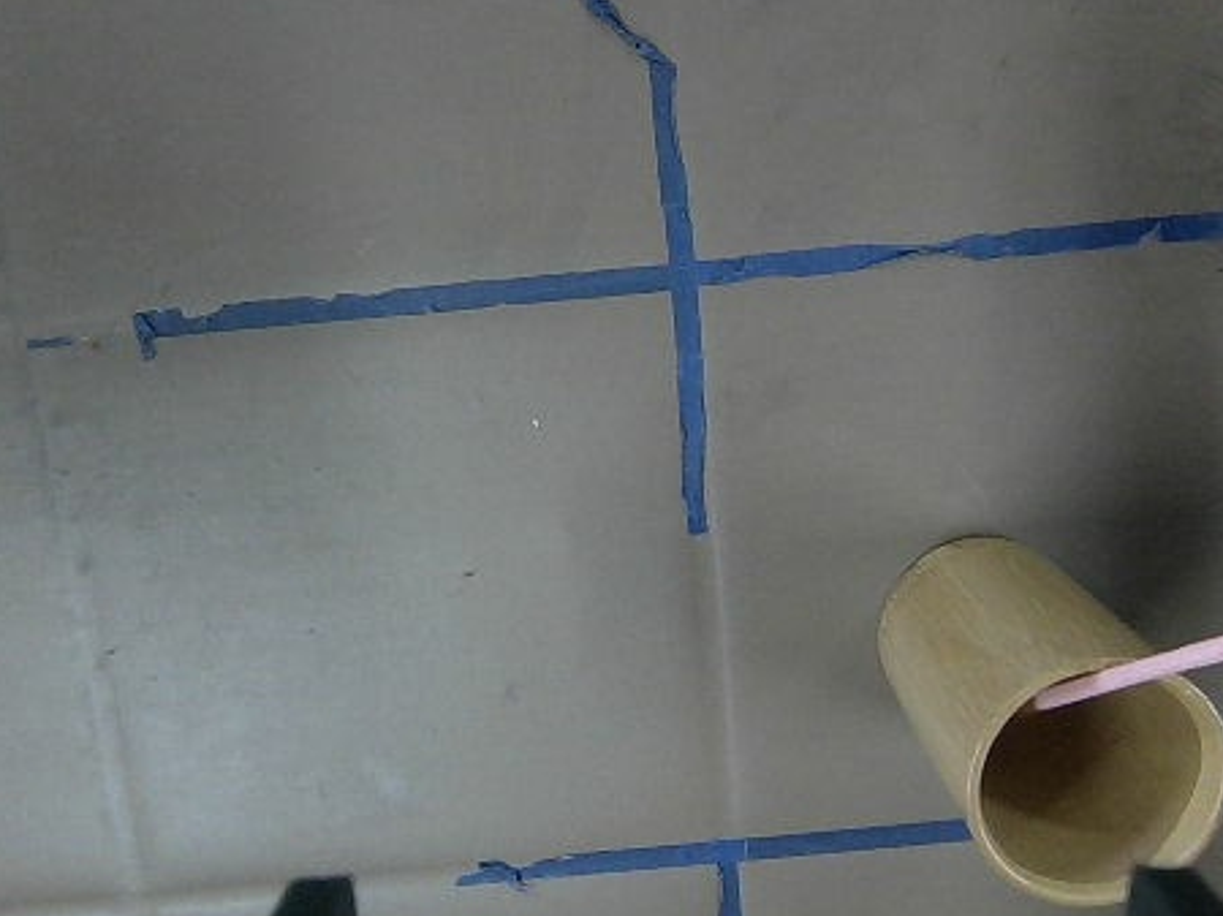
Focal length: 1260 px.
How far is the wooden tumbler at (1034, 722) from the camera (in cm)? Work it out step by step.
Real size ≈ 14.3 cm
Edge pixels: (892, 593), (1190, 863)
Size in the image = sqrt((1190 - 892)^2 + (863 - 593)^2) = 402 px
Distance from the camera = focal length * real size / size in the image = 1260 * 14.3 / 402 = 44.8 cm
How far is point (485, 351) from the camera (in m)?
0.48
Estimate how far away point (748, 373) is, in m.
0.48
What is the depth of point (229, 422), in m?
0.48
